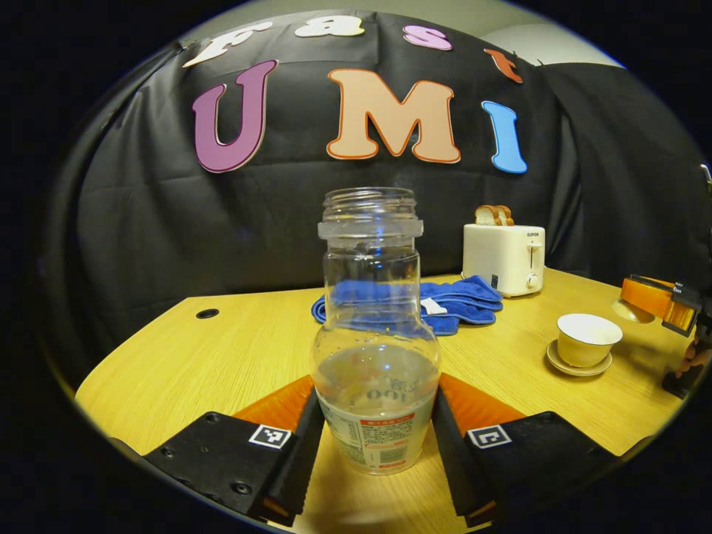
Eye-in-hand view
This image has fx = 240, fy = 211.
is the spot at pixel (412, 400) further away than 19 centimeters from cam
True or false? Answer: False.
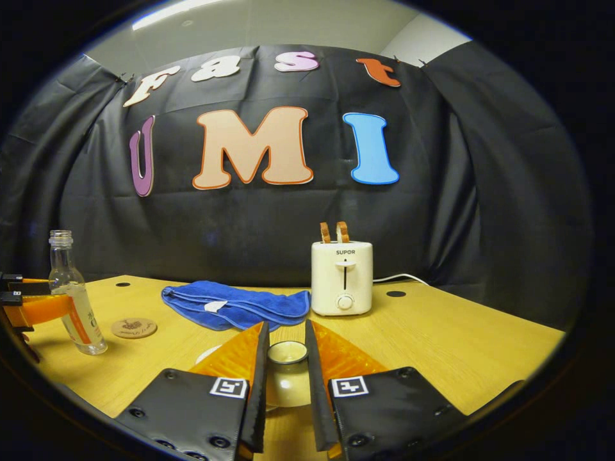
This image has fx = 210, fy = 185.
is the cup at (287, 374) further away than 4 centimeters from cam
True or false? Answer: True.
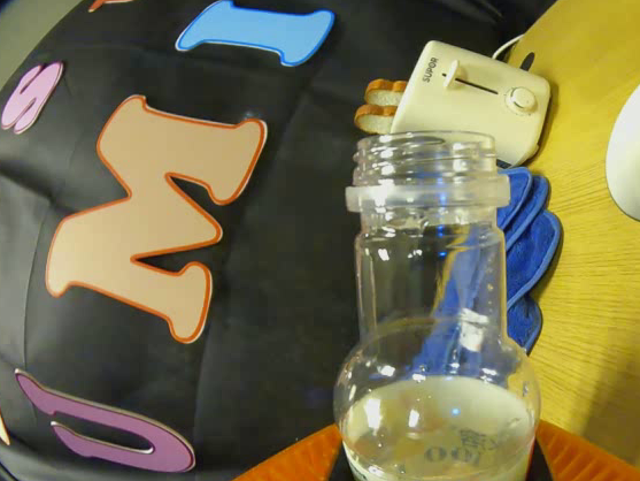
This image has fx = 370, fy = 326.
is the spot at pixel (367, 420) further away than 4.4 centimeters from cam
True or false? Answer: True.
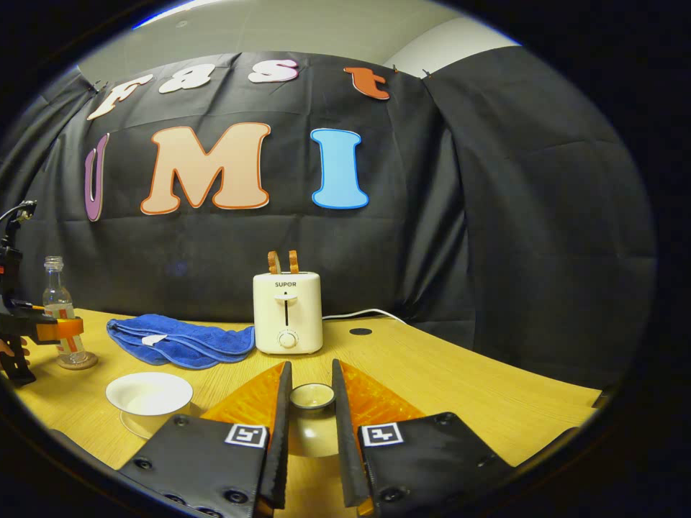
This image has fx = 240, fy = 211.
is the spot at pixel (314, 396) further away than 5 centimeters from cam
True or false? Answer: True.
